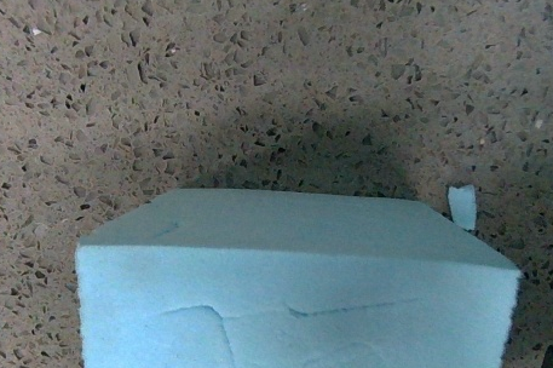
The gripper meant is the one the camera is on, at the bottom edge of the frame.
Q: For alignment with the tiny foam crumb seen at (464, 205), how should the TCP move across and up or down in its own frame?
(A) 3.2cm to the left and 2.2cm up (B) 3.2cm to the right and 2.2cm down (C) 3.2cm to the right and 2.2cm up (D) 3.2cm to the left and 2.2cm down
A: (C)
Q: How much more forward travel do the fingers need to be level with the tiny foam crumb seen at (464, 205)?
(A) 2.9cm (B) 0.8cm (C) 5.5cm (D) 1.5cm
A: (A)
